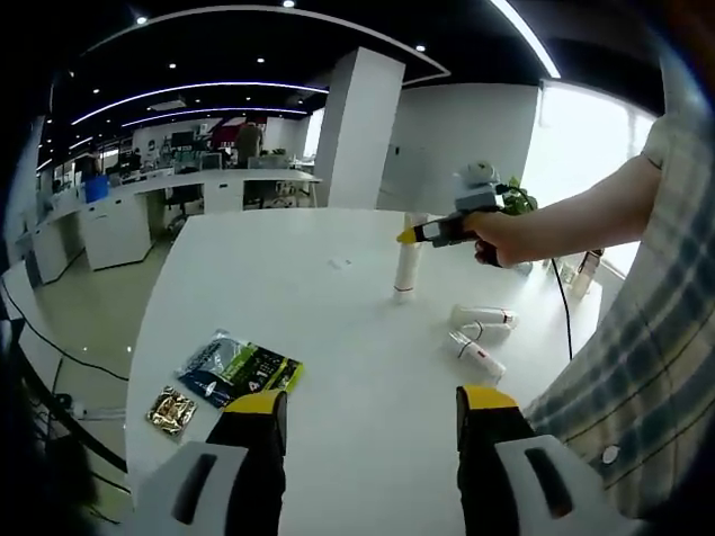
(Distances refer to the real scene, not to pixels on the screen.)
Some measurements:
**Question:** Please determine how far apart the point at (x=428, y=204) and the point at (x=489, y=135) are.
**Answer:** 1.30 meters

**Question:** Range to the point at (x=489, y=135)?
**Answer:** 2.18 meters

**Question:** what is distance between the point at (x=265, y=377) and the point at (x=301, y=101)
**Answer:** 6.69 meters

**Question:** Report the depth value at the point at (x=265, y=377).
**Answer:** 0.26 meters

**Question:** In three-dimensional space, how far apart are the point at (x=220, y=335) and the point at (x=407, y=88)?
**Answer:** 4.30 meters

